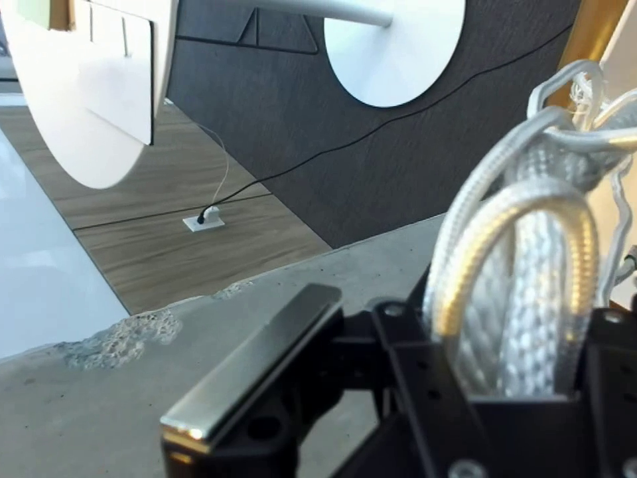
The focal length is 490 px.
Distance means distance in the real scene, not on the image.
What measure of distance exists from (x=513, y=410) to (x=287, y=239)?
6.628 ft

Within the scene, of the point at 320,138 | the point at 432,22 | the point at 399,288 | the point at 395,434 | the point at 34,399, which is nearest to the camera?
the point at 395,434

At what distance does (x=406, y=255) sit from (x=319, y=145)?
119.3 cm

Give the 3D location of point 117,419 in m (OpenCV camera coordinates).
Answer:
(-0.255, 0.230, 0.644)

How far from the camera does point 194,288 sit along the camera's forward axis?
175.2cm

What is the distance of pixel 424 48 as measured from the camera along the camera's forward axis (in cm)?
162.3

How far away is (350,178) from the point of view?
201.8cm

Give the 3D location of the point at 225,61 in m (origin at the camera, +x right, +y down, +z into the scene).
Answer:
(-0.465, -0.894, 2.497)

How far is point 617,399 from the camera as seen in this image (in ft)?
0.27

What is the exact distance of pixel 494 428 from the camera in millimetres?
88

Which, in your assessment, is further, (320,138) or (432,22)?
(320,138)

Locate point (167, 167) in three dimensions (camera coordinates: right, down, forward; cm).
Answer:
(-71.9, -34.3, 240.1)

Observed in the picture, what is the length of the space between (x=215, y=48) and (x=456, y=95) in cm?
145.3

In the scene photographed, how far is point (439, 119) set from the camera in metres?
1.66

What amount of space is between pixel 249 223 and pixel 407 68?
0.93 metres

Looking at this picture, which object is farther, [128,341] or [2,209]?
[2,209]

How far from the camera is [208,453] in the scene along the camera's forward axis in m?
0.08

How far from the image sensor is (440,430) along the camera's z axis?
8.0 cm

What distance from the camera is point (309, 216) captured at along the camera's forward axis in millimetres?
2247

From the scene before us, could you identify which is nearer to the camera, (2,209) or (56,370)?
(56,370)

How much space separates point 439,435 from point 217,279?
1783 millimetres

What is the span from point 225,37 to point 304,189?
88.5cm

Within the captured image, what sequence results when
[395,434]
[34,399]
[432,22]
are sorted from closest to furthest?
[395,434] < [34,399] < [432,22]
